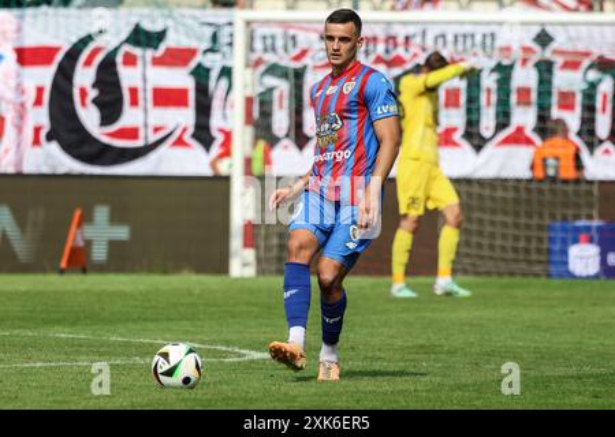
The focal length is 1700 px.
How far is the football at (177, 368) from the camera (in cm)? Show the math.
Edges: (151, 365), (202, 365)
Real span ≈ 28.0 cm
Span in the image = 202 - 151 = 51 px
Distance from the camera = focal length * real span / span in the image = 1700 * 28.0 / 51 = 933.3 cm
